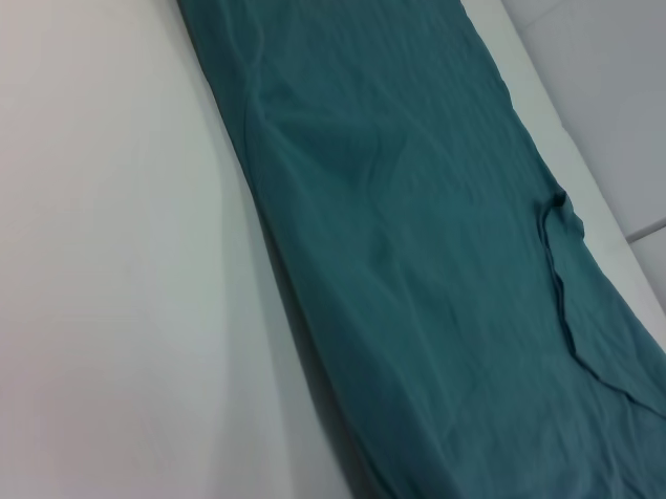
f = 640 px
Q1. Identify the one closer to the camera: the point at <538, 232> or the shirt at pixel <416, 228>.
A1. The shirt at pixel <416, 228>.

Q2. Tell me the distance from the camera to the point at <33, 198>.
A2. 17.7 cm.

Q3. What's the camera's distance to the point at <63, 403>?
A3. 15.6 cm.

